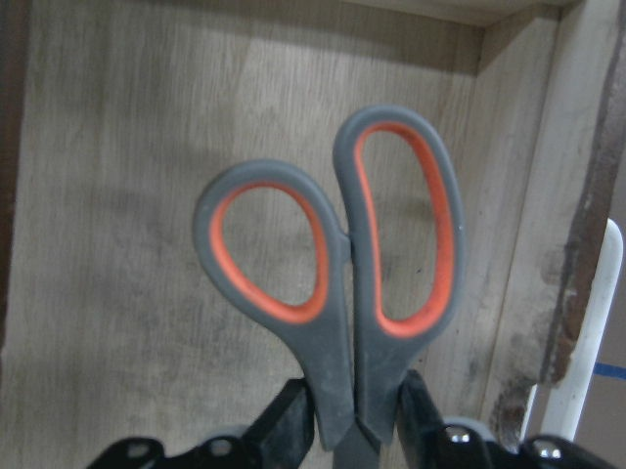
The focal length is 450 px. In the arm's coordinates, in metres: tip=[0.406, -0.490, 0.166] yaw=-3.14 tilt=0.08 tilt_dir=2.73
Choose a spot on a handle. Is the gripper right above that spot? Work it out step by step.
Handle: pixel (387, 342)
Going straight down, the gripper lands at: (348, 399)
Gap right in the image ≈ 0.009 m
Gap up in the image ≈ 0.029 m
Image right, in the arm's axes = (cos(yaw), sin(yaw)) = (cos(-3.14), sin(-3.14)) = (-1.000, -0.002)
Image up, in the arm's axes = (-sin(yaw), cos(yaw)) = (0.002, -1.000)
Move = gap right * image right + gap up * image up = 0.009 * (-1.000, -0.002) + 0.029 * (0.002, -1.000) = (-0.009, -0.029) m
New position = tip + move = (0.406, -0.490) + (-0.009, -0.029) = (0.397, -0.519) m
Length of the move = sqrt((-0.009)^2 + (-0.029)^2) = 0.030 m
Lined up (within 0.02 m)? 0.030 >= 0.02, so no
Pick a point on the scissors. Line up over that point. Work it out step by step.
Scissors: pixel (311, 327)
Going straight down, the gripper lands at: (348, 399)
Gap right in the image ≈ -0.014 m
Gap up in the image ≈ 0.036 m
Image right, in the arm's axes = (cos(yaw), sin(yaw)) = (cos(-3.14), sin(-3.14)) = (-1.000, -0.002)
Image up, in the arm's axes = (-sin(yaw), cos(yaw)) = (0.002, -1.000)
Move = gap right * image right + gap up * image up = -0.014 * (-1.000, -0.002) + 0.036 * (0.002, -1.000) = (0.014, -0.036) m
New position = tip + move = (0.406, -0.490) + (0.014, -0.036) = (0.420, -0.526) m
Length of the move = sqrt(0.014^2 + (-0.036)^2) = 0.039 m
Lined up before the move (within 0.02 m)? 0.039 >= 0.02, so no
